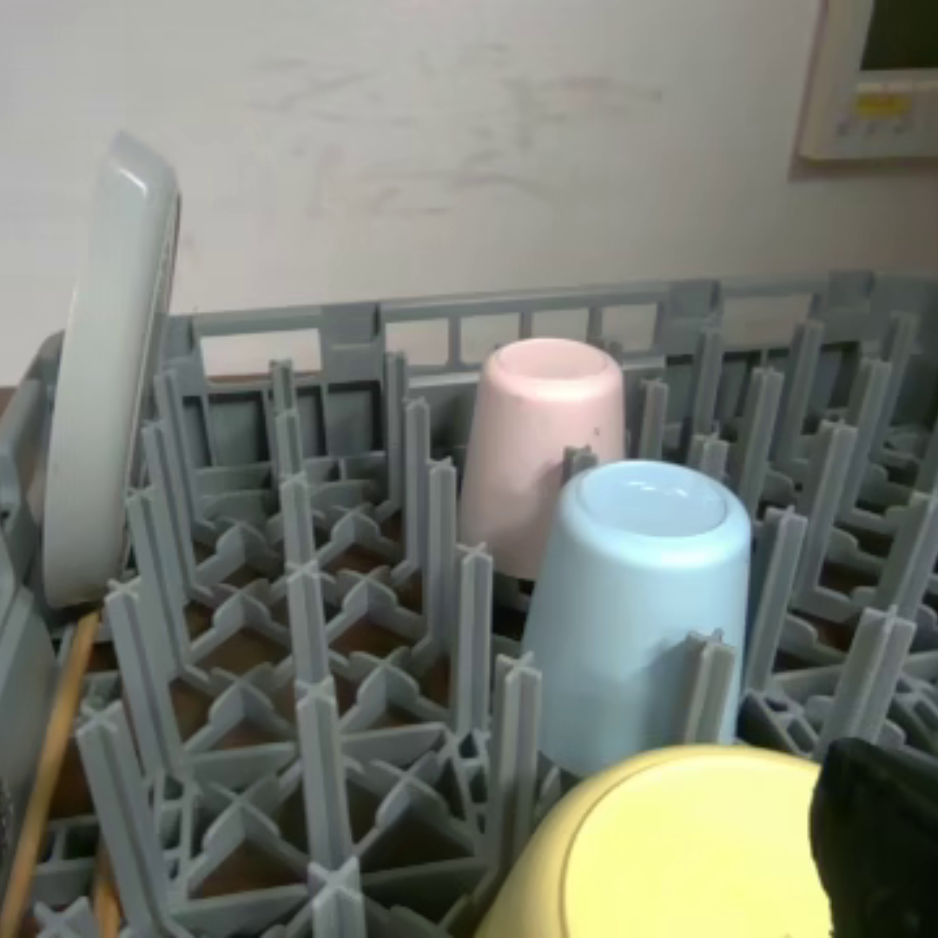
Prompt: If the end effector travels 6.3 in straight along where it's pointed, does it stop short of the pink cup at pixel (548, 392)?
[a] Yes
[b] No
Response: a

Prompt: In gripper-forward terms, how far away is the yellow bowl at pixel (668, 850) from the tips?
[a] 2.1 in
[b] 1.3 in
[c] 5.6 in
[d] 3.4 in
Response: a

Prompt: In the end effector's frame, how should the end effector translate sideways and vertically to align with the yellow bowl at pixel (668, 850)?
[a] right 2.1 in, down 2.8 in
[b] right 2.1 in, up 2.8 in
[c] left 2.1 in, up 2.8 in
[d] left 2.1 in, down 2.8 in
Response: a

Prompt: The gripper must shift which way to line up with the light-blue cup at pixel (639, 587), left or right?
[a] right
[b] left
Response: a

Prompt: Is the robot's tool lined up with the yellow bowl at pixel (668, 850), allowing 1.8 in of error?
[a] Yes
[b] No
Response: b

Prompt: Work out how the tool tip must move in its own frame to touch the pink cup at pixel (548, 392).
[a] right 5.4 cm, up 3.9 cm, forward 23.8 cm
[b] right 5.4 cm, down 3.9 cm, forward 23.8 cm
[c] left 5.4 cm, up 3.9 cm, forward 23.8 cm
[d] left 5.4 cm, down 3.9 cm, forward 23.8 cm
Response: b

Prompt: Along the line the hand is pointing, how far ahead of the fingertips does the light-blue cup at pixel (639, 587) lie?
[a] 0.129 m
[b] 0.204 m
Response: a

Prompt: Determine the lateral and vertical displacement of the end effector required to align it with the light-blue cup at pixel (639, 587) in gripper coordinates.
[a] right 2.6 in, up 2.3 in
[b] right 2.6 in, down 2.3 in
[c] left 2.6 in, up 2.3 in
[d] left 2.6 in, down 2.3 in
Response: b

